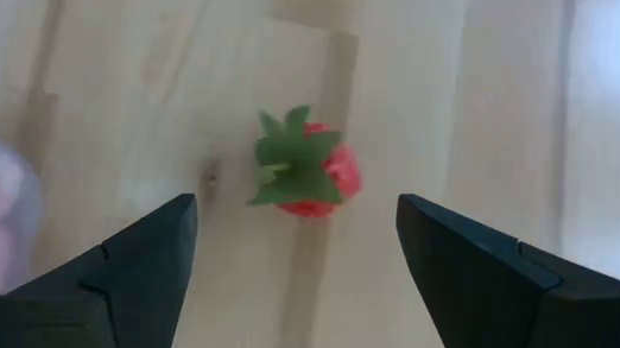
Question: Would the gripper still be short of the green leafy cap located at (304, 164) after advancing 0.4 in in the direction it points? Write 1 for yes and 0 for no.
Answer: 1

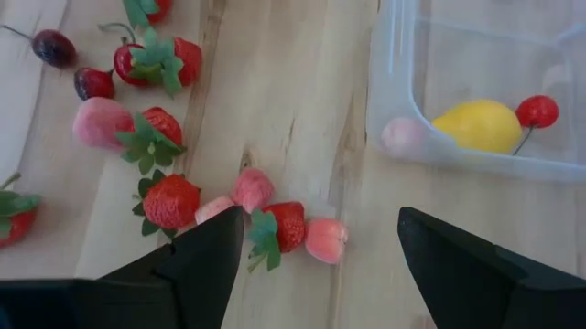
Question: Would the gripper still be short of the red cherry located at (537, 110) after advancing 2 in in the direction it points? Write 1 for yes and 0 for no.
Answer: 1

